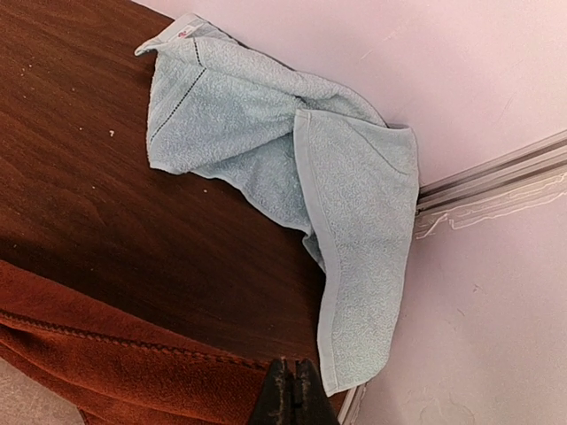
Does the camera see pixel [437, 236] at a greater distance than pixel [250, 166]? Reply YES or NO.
YES
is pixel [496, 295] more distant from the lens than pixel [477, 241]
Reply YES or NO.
NO
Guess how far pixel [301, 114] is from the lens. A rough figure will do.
approx. 12 inches
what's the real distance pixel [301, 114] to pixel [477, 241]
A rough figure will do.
approx. 10 inches
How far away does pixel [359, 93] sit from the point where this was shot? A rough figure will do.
approx. 12 inches
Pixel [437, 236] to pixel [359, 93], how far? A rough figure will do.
approx. 9 inches
